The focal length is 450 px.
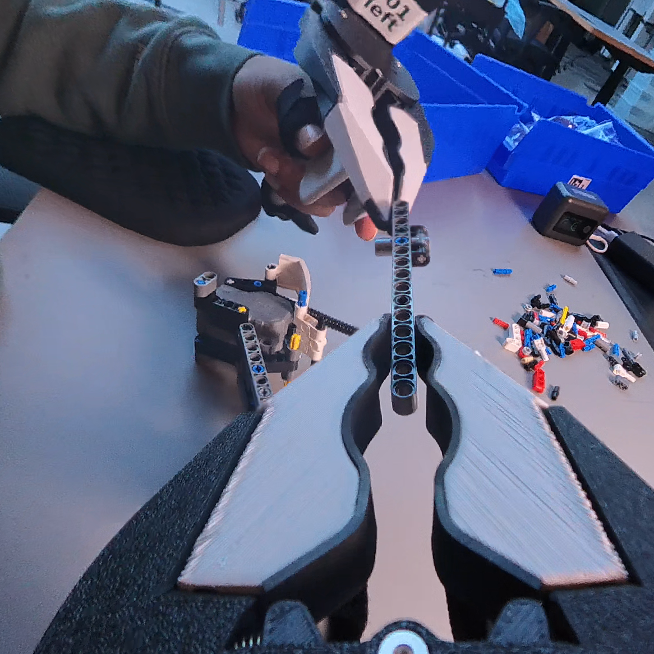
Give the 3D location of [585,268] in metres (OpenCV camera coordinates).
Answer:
(0.337, -0.074, 0.541)

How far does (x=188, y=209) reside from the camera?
372mm

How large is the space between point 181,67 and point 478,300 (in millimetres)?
293

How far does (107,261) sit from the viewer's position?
1.111 ft

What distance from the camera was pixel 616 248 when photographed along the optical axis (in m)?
0.578

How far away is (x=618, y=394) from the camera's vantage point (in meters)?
0.377

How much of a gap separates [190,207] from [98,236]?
0.064 meters

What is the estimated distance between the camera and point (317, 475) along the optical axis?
3.13 inches

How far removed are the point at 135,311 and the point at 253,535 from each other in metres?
0.267

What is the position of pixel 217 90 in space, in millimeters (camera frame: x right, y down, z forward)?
(-67, -154, 336)

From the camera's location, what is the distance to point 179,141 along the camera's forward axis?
377 mm

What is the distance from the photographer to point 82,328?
294 millimetres

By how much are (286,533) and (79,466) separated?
0.659 ft

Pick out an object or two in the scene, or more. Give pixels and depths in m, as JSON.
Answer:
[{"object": "black cross connector", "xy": [411, 242], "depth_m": 0.195}, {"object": "long dark grey Technic beam", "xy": [402, 313], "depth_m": 0.147}, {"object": "grey table", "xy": [104, 354], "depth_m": 0.285}]

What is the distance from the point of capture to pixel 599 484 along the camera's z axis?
69 millimetres
